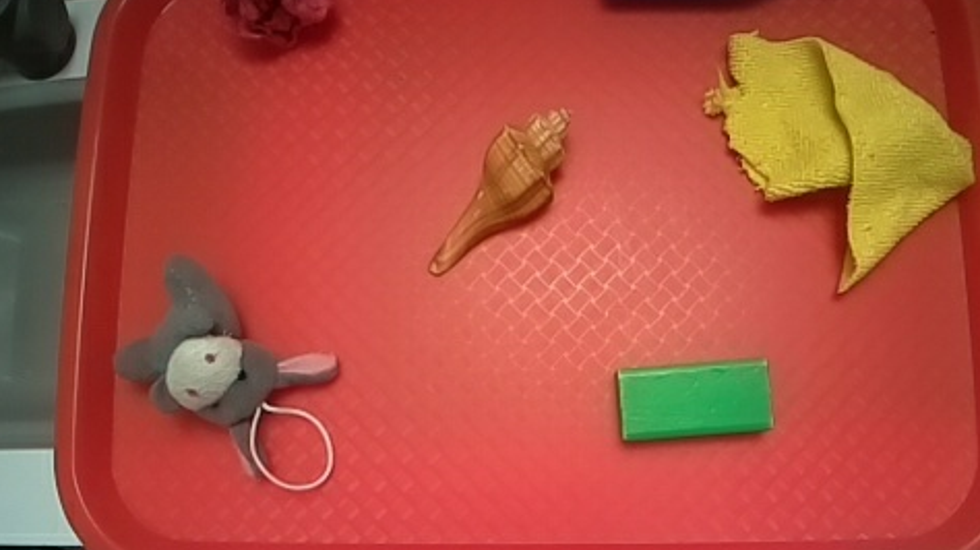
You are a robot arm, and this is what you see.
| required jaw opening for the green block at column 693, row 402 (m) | 0.029 |
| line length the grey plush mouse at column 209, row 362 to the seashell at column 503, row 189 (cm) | 13.6 |
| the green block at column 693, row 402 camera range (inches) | 10.9 |
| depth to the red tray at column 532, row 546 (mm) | 282 |
